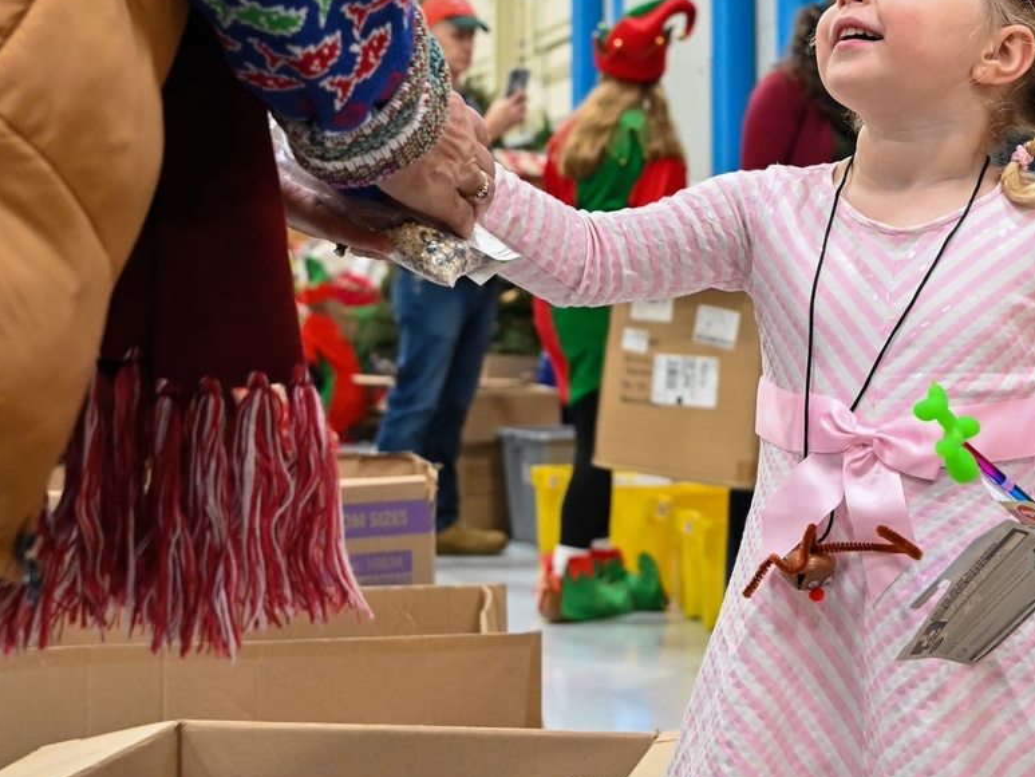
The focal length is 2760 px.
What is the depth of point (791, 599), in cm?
277.9
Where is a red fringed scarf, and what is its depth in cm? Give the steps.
Location: (193, 415)
Edge pixels: (165, 646), (210, 32)
Size in pixels = √((210 - 165)² + (646 - 32)²) = 616 px
True size ≈ 50.0 cm
Distance = focal length × true size / size in pixels = 2760 × 50.0 / 616 = 224.0 cm
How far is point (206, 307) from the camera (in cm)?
224.8
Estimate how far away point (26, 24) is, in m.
2.002
